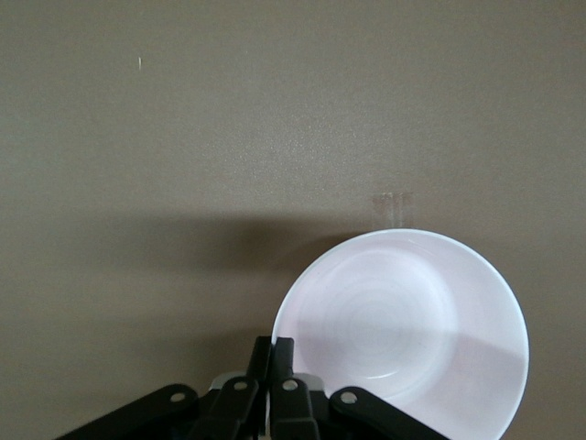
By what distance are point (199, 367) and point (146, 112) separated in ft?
0.474

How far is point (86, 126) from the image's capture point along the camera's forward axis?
7.39 inches

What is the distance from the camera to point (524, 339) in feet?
0.499

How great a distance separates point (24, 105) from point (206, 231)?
11.6cm

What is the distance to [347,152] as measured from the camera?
7.55 inches

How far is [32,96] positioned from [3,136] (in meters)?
0.026

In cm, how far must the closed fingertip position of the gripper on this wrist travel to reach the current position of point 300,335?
2.8

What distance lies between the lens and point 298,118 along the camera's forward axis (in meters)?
0.189

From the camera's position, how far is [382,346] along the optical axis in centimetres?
19.7

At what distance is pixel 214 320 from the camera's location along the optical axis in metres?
0.200

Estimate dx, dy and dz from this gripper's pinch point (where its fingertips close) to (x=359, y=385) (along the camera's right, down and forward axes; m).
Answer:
(0.045, 0.026, 0.029)

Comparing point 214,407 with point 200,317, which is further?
point 200,317

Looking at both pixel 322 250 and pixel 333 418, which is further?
pixel 322 250

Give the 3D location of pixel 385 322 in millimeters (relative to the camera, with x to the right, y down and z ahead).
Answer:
(50, 54, 196)

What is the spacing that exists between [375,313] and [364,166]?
8.1 centimetres

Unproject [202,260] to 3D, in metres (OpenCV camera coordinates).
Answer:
(-0.052, 0.020, 0.197)

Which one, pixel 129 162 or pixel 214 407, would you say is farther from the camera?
pixel 129 162

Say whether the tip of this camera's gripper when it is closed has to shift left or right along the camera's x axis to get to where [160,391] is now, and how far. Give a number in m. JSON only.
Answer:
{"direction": "left", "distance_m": 0.032}

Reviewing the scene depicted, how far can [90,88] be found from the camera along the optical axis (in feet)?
0.609

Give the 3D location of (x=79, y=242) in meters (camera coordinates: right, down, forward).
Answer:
(-0.120, 0.010, 0.195)

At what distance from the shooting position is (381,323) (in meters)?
0.196

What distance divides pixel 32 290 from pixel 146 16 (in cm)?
16.1

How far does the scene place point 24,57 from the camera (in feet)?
0.600

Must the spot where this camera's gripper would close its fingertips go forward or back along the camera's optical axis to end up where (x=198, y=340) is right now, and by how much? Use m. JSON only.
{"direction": "forward", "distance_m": 0.037}

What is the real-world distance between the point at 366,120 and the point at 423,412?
0.154 m
